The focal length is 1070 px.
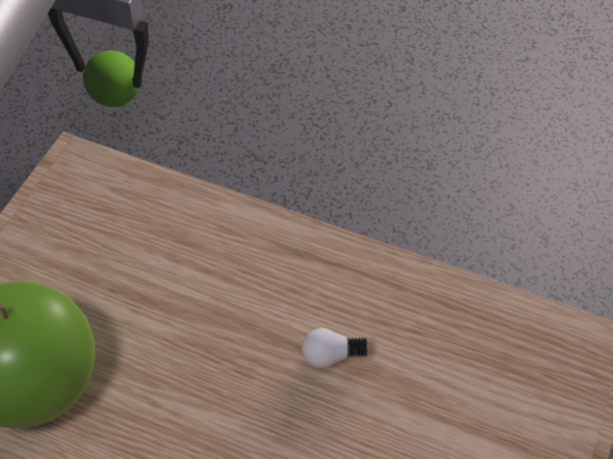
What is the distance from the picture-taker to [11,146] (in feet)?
5.263

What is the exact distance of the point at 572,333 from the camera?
0.628 meters

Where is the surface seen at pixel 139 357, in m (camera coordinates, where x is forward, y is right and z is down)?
(0.614, -0.095, 0.073)

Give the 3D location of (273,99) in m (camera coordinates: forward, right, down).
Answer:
(1.670, -0.051, -0.202)

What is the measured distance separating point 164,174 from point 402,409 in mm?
223

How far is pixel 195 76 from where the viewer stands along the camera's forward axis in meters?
1.699

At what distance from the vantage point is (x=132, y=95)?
1466 millimetres

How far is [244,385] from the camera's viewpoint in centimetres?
60.4

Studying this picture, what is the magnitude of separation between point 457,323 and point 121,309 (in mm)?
198

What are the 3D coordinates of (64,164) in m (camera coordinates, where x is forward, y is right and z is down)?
(0.701, -0.158, -0.043)

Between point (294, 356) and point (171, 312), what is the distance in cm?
7.8

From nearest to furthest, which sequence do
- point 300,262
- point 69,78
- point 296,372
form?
point 296,372, point 300,262, point 69,78

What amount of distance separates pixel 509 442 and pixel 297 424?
0.116m

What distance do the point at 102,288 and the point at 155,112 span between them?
1.035 m

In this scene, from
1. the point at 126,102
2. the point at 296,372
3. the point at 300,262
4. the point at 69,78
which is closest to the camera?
the point at 296,372

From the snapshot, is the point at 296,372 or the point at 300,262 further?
the point at 300,262

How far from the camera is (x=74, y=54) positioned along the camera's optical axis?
56.80 inches

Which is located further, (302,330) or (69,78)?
(69,78)

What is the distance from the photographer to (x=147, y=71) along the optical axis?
1704 mm

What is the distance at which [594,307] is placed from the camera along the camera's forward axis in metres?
1.445

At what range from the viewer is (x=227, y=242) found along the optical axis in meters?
0.665

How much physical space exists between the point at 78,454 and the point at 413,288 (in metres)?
0.217
